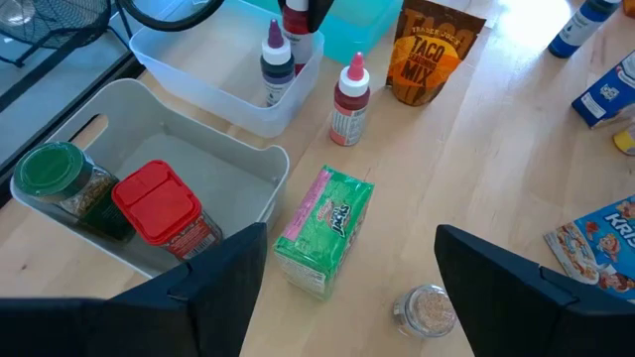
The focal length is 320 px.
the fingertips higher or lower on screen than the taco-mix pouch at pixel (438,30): lower
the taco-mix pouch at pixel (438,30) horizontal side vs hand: right
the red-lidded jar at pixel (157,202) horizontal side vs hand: left
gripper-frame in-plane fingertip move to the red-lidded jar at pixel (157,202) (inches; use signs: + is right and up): (-5.3, -1.7)
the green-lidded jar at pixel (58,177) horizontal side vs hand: left
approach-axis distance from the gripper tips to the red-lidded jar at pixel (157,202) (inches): 5.0
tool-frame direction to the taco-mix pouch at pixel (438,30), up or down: up
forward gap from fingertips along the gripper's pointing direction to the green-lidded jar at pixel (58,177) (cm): 11.1
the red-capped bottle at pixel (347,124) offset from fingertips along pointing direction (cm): 23.8
